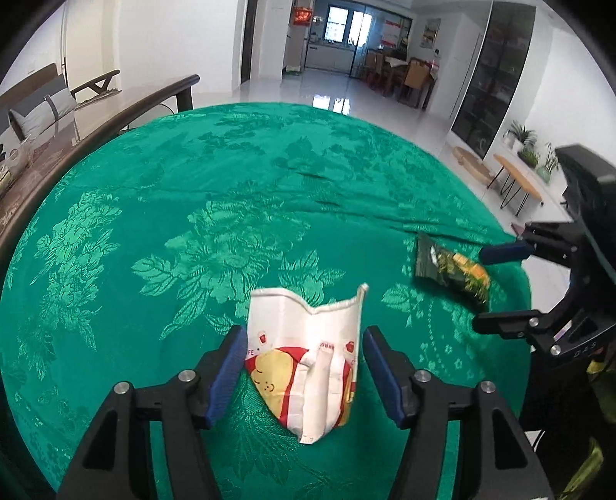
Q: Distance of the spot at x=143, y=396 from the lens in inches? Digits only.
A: 2.4
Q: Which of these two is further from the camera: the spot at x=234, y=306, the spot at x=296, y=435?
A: spot at x=234, y=306
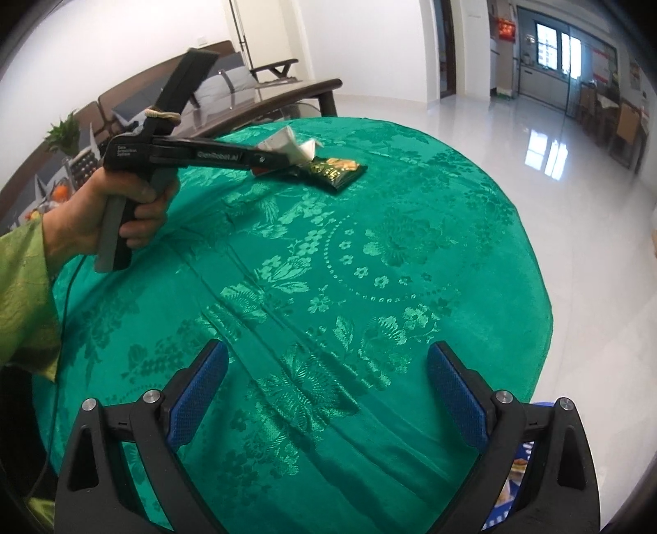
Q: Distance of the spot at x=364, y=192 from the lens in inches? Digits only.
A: 8.6
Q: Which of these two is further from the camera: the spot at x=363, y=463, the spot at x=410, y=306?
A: spot at x=410, y=306
